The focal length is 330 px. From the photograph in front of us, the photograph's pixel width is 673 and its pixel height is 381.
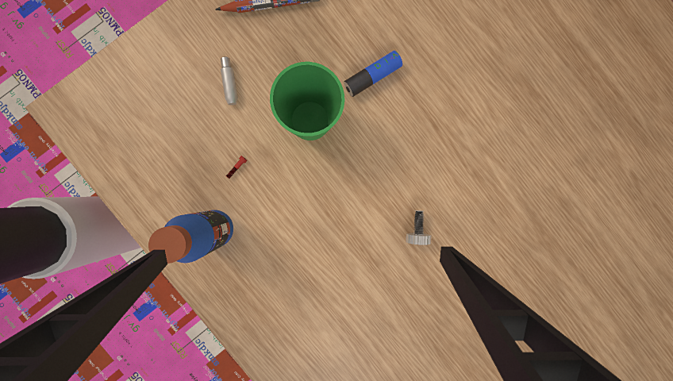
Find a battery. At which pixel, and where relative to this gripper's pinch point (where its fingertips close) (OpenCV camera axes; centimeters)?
(373, 73), offset (5.2, -15.4, 29.0)

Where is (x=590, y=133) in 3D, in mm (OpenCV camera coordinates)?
(320, -72, 420)

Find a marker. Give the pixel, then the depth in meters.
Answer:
[259, 5], 0.387 meters

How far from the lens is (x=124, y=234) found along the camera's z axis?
463 millimetres

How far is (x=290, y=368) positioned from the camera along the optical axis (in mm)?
398

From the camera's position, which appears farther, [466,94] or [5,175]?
[5,175]

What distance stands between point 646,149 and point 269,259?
49.5cm

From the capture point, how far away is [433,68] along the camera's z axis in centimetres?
41.0

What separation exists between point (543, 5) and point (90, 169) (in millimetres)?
586

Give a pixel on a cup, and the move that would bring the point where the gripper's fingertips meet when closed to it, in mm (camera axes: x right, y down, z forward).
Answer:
(307, 99), offset (-25, -125, 295)

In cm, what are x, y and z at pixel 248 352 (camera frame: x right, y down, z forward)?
(-10.5, 19.3, 39.6)

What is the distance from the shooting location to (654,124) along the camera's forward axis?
424mm

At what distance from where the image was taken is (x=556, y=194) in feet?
1.368

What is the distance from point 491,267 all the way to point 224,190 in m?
0.339

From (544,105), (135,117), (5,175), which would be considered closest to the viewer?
(135,117)

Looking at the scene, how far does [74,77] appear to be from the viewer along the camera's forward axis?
38.7 cm

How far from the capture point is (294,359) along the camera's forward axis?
1.308ft

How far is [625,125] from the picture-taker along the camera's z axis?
42.2 centimetres

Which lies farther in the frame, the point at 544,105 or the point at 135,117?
the point at 544,105

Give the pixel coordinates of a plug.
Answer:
[228,81]

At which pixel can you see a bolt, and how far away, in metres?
(418,231), 0.389 metres

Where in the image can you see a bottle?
[192, 236]

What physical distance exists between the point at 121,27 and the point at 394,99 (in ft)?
3.383
